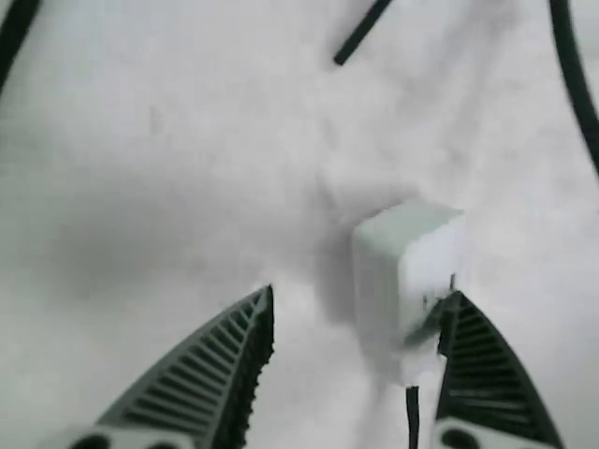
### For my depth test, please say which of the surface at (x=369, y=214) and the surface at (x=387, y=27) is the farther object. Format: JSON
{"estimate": "surface at (x=369, y=214)"}

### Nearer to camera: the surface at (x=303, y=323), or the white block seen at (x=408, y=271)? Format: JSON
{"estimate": "white block seen at (x=408, y=271)"}

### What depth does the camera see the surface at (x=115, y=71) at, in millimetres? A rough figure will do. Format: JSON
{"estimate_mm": 101}

